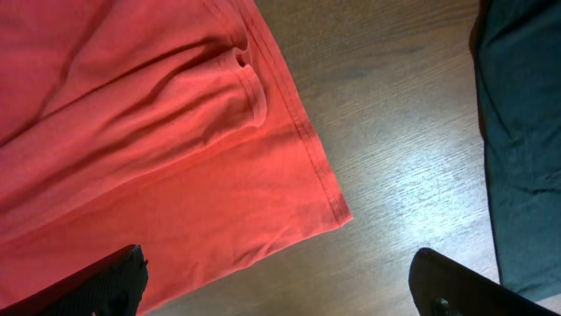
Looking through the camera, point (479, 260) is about 0.313 m away.
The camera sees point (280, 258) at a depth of 0.293 m.
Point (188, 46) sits 0.235 m from the camera.
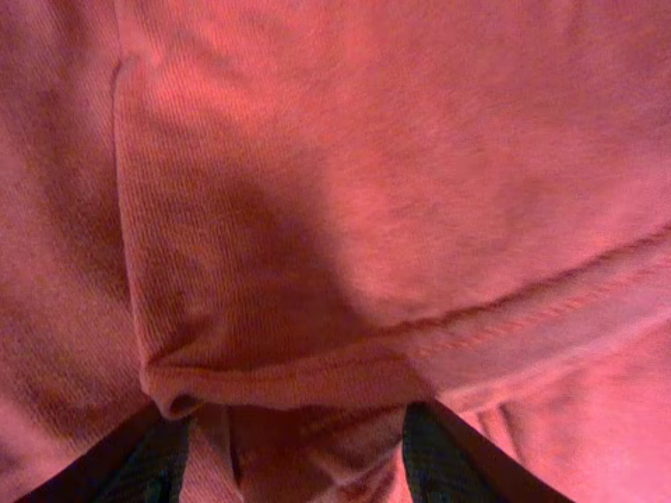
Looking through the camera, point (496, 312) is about 0.096 m away.
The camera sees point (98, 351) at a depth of 0.087 m.
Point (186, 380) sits 0.088 m from the camera.
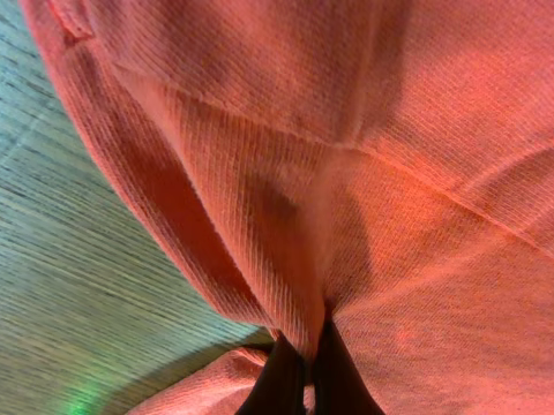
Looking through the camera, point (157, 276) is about 0.091 m away.
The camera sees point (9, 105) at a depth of 0.073 m.
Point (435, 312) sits 0.098 m from the camera.
